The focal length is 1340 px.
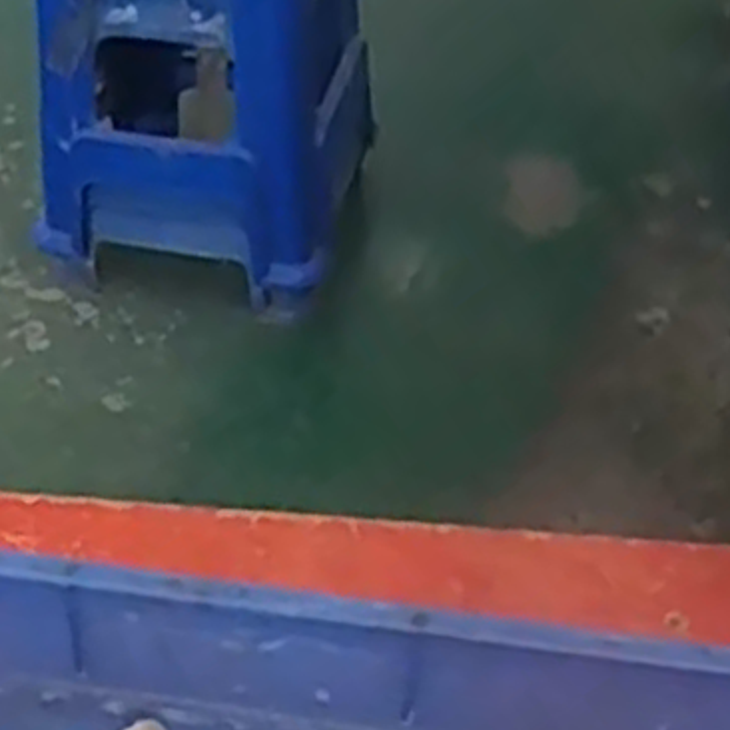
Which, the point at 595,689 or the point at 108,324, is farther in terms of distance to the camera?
the point at 108,324

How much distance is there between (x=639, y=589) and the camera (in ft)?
2.198

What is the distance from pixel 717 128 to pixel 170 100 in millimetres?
793

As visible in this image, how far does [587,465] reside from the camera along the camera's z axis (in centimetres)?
166.6

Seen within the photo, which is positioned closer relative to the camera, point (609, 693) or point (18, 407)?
point (609, 693)

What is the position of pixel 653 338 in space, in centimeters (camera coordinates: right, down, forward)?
(37.2, -3.2, 183.4)

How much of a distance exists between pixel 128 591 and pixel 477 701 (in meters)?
0.155

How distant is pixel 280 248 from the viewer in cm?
174.9

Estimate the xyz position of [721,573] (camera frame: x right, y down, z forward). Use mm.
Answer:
(172, 102, 674)

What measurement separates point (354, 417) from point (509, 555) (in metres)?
1.081

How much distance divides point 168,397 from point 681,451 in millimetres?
636

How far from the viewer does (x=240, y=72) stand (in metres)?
1.659

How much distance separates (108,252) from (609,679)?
4.500ft

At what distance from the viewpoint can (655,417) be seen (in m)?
1.682

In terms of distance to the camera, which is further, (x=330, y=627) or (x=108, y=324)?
(x=108, y=324)

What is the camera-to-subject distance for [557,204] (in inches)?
81.35

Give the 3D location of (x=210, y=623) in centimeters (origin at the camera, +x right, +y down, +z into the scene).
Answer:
(-6.5, 10.9, 55.6)

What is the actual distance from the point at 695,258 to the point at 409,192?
1.592 ft

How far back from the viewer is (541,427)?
5.645 feet

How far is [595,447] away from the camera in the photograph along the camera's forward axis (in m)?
1.673

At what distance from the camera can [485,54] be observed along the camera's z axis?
259.5 cm
